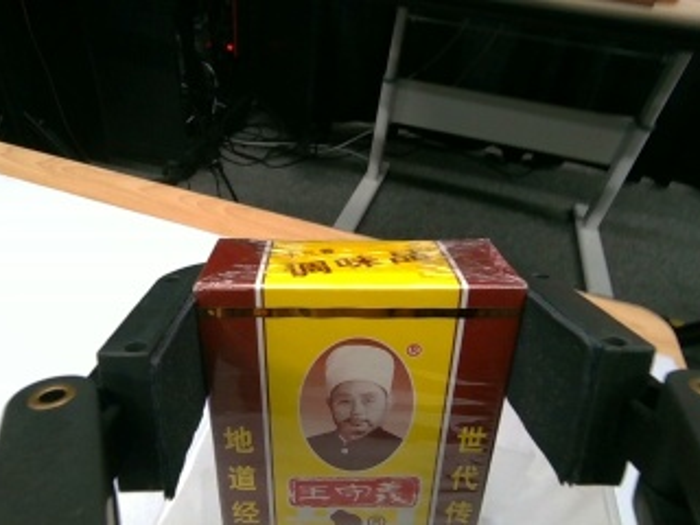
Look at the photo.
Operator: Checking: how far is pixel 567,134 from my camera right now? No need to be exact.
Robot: 1.6 metres
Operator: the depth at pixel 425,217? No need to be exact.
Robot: 1.7 metres
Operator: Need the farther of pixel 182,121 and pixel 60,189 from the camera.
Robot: pixel 182,121
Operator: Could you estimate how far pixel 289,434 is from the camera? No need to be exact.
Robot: 0.1 metres
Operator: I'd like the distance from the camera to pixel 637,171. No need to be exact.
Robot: 2.1 metres
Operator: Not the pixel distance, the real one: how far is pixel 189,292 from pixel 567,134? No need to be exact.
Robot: 1.7 metres
